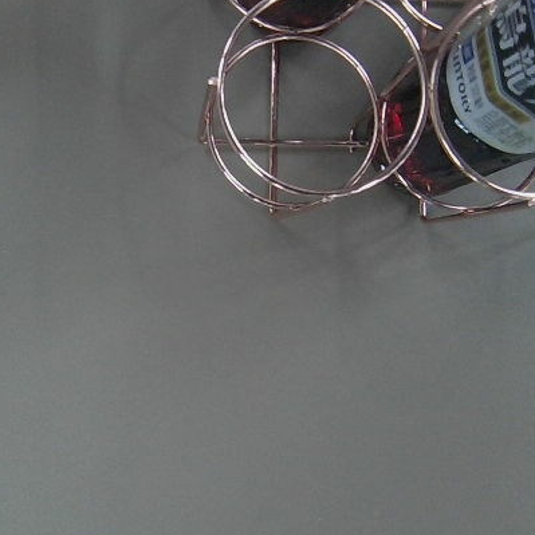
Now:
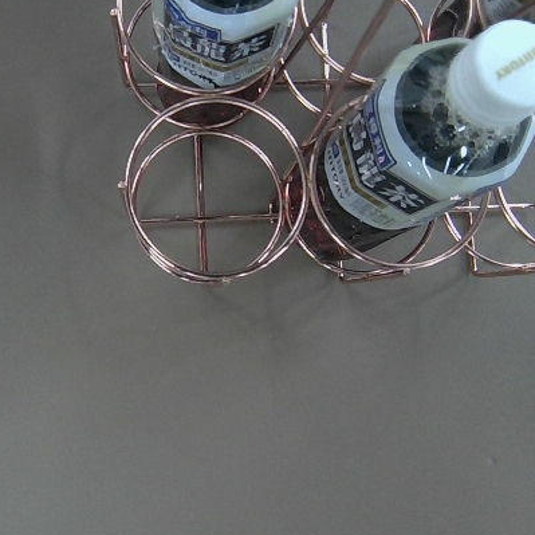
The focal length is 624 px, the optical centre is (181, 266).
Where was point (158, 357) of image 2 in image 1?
[216, 291]
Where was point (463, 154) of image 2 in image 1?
out of view
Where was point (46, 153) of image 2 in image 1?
[104, 58]
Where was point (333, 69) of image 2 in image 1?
out of view
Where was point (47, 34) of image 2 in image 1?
out of view
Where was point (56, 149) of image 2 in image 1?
[116, 54]
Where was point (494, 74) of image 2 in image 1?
out of view
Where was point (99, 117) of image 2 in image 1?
[166, 21]
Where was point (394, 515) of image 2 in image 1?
[459, 475]
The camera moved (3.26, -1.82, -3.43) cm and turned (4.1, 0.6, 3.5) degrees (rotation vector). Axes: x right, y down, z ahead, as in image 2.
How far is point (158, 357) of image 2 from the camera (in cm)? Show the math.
Same point in image 1: (216, 291)
Lens distortion: small
Without the rotation = (216, 291) rotated by (-4.1, -0.6, -3.5) degrees = (212, 334)
Parallax in x = 212 - 158 = 54 px
Pixels from centre = 212 - 181 = 31 px
Depth = (focal length × move right - pixels from centre × move ahead) / parallax = (624 × 3.26 - 31 × (-3.43)) / 54 = (2034.24 - (-106.33)) / 54 = 2140.57 / 54 = 39.6 cm
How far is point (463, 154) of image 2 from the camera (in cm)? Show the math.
Same point in image 1: out of view, so can't triangulate
Depth by eye ≈ 21.5 cm
